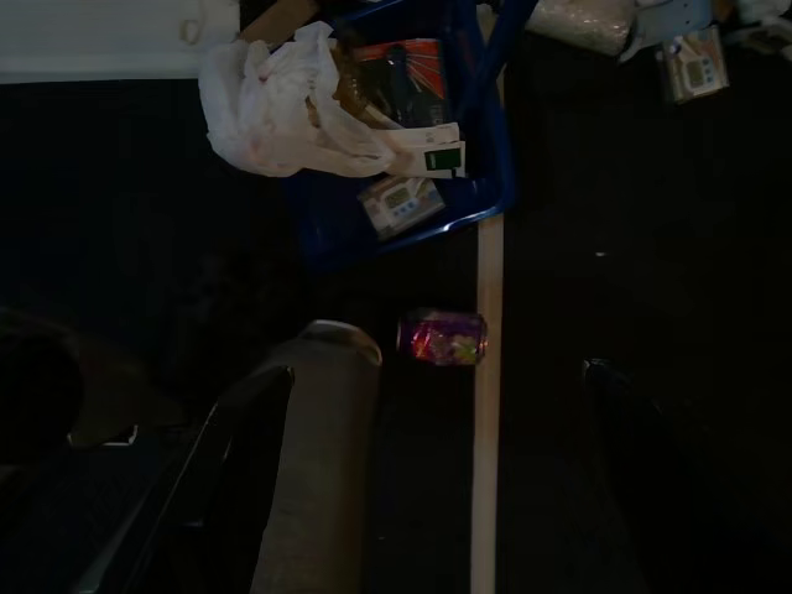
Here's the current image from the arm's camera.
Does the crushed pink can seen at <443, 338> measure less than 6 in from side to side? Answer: Yes.
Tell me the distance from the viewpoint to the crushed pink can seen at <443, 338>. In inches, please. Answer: 22.9 in.
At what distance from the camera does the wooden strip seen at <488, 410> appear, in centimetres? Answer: 64.1 cm.
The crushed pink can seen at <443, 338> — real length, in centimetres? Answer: 10.6 cm.
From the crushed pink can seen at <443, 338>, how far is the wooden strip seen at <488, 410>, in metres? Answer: 0.132 m.
